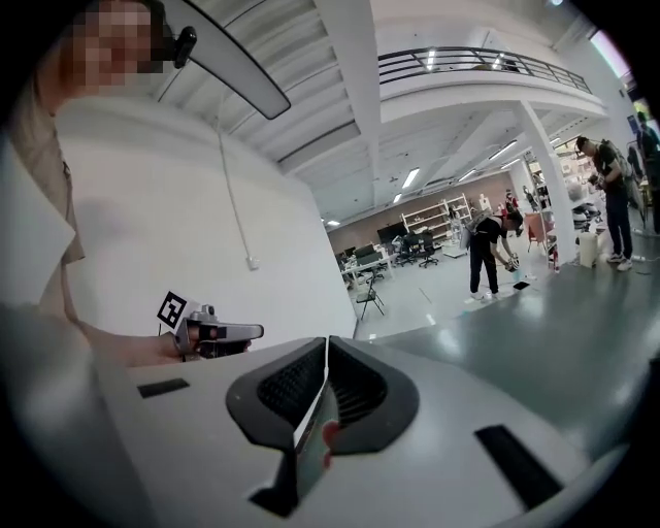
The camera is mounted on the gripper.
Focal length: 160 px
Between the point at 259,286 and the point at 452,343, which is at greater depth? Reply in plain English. Depth comparison of the point at 259,286 and the point at 452,343: the farther is the point at 452,343.
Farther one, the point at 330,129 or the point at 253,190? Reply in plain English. Ranking the point at 330,129 and the point at 253,190 by depth, the farther comes out as the point at 330,129.
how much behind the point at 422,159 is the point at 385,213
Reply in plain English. The distance from the camera to the point at 385,213 exceeds that to the point at 422,159 by 6.6 feet.
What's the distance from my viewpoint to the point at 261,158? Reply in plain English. The distance between the lens and the point at 261,158 is 4.9 feet.
